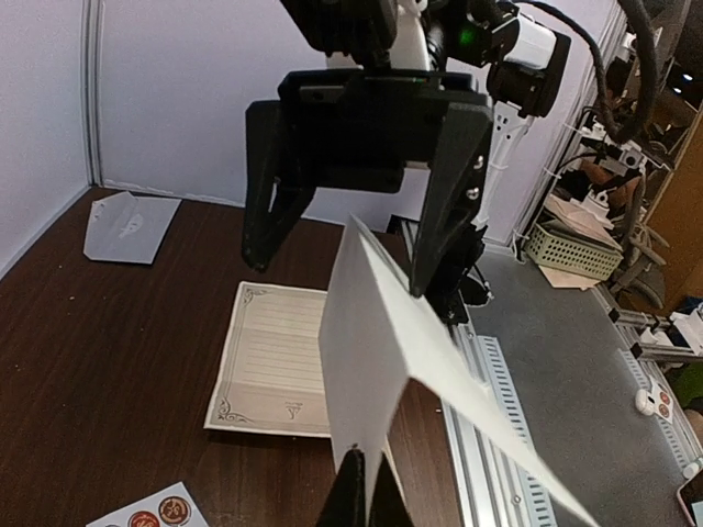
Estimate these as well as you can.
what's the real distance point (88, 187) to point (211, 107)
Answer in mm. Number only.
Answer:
349
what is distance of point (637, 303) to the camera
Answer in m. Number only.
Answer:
1.749
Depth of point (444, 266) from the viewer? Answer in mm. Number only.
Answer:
611
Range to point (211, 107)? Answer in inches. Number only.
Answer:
25.1
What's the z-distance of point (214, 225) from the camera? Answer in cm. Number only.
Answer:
64.8
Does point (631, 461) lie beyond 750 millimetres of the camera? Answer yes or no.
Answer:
no
